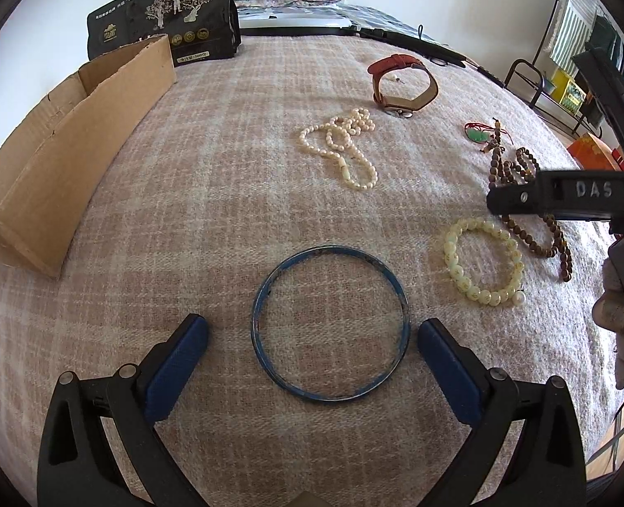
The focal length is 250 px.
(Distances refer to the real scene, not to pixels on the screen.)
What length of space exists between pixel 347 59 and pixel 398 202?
24.6 cm

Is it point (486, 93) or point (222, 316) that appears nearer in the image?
point (222, 316)

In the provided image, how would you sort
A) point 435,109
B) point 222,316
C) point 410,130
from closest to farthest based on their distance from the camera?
point 222,316
point 410,130
point 435,109

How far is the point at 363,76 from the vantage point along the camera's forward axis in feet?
0.739

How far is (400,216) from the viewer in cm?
13.4

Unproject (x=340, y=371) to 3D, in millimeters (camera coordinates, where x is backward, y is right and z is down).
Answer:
(-96, 12, 48)

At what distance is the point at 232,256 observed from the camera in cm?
11.6

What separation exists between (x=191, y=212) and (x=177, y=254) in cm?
2.6

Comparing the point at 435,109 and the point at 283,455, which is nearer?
the point at 283,455

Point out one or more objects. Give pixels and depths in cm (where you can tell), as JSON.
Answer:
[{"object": "blue bangle", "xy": [330, 322]}, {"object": "pale bead bracelet", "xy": [484, 262]}, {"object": "checked blanket", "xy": [211, 184], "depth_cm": 13.6}]

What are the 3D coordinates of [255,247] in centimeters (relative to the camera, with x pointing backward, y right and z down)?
(-11.9, -2.7, -0.3)

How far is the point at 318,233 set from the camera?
12.5cm

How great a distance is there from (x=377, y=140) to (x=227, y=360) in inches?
6.54

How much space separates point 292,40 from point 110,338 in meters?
0.438

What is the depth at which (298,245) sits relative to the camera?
12.1cm

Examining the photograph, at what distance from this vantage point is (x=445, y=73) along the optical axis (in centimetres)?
28.6

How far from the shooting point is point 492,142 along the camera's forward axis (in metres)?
0.170

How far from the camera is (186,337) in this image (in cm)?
8.2
